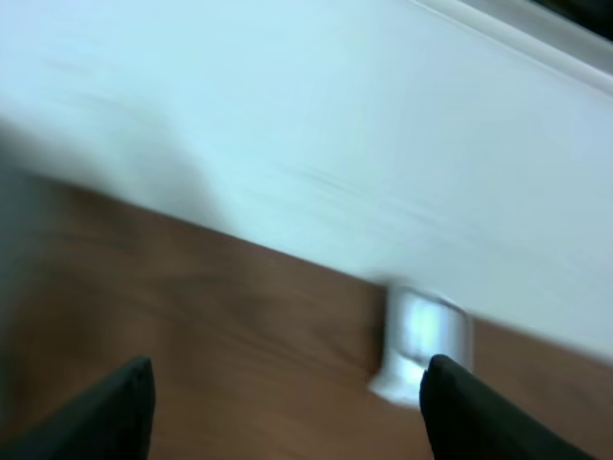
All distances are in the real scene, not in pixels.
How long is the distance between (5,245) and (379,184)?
42.0 cm

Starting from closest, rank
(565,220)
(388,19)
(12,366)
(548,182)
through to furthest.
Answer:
1. (388,19)
2. (12,366)
3. (548,182)
4. (565,220)

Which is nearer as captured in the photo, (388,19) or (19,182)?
(388,19)

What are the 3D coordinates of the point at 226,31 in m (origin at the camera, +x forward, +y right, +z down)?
(0.355, -0.069, -0.172)

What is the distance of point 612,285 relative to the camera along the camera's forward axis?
0.60 m

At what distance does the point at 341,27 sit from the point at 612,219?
1.310 ft

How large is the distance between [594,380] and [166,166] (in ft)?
2.41

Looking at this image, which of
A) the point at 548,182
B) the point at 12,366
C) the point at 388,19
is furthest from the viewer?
the point at 548,182

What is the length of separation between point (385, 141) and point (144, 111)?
250mm

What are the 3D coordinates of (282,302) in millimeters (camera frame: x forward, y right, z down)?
(536, -31, 93)

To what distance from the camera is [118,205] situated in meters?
0.52

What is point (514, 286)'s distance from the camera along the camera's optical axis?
24.31 inches

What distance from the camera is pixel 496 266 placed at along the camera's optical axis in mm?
583

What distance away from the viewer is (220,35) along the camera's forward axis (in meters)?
0.36

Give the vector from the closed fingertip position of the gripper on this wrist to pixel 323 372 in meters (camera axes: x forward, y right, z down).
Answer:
(0.405, 0.026, 0.137)

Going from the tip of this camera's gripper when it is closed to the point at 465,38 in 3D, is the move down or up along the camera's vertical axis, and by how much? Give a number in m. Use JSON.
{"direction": "up", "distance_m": 0.196}

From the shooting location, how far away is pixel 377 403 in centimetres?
50.4

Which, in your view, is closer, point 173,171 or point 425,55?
point 425,55

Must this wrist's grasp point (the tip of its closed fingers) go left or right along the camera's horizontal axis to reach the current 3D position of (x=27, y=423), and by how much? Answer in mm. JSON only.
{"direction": "left", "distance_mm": 242}

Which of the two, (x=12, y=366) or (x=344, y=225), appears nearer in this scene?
(x=12, y=366)

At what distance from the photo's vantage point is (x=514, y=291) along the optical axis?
0.63m

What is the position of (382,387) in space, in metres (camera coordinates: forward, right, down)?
(0.507, 0.092, 0.192)

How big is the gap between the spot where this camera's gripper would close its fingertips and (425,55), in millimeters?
346

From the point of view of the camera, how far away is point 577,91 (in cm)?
38.8

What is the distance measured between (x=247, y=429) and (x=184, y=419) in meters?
0.07

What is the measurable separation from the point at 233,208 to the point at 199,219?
5.1 centimetres

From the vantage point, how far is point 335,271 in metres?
0.60
